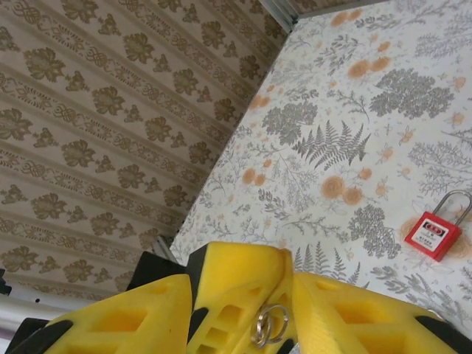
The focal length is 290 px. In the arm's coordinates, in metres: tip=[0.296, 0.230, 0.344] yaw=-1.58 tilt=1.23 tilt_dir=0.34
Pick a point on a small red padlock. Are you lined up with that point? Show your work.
Small red padlock: pixel (435, 234)
Going straight down, the gripper lands: below the image
Offset right in the image ≈ 0.018 m
Offset up in the image ≈ 0.114 m
Image right, in the arm's axes = (cos(yaw), sin(yaw)) = (cos(-1.58), sin(-1.58)) = (-0.009, -1.000)
Image up, in the arm's axes = (-sin(yaw), cos(yaw)) = (1.000, -0.009)
Move = offset right · image right + offset up · image up = 0.018 · (-0.009, -1.000) + 0.114 · (1.000, -0.009) = (0.114, -0.019) m
New position = tip + move = (0.296, 0.230) + (0.114, -0.019) = (0.410, 0.211) m
Length of the move = √(0.114² + (-0.019)²) = 0.116 m
Lined up (within 0.02 m)? 0.116 ≥ 0.02, so no
